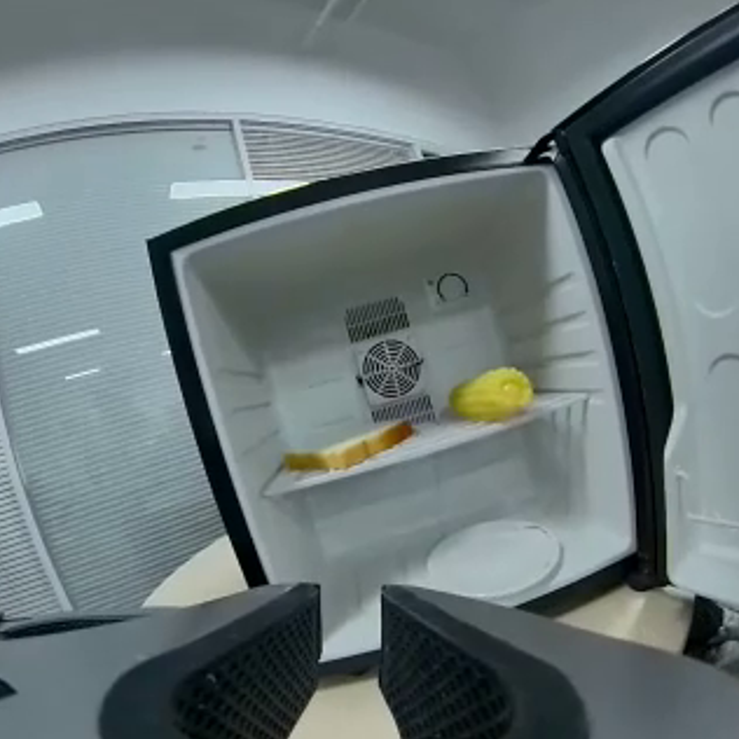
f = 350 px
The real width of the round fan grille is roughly 8.2 centimetres.
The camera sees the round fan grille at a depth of 48.9 centimetres.
